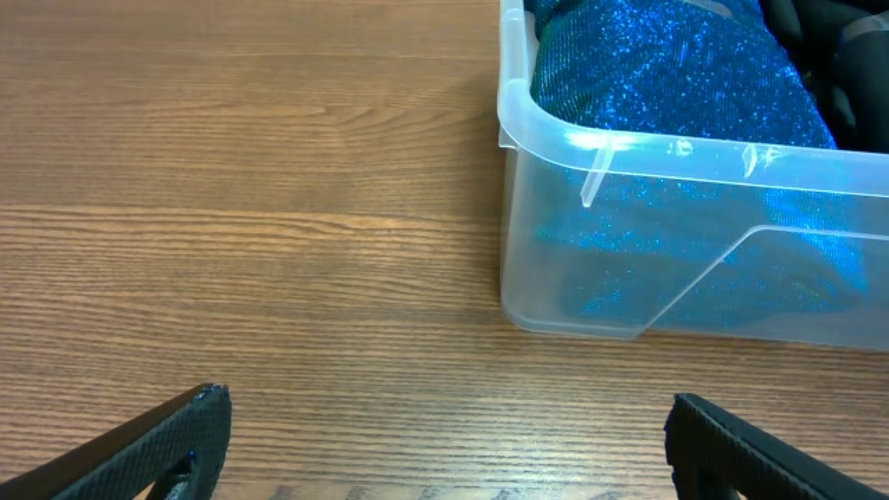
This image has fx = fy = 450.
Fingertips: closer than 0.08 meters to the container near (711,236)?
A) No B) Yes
A
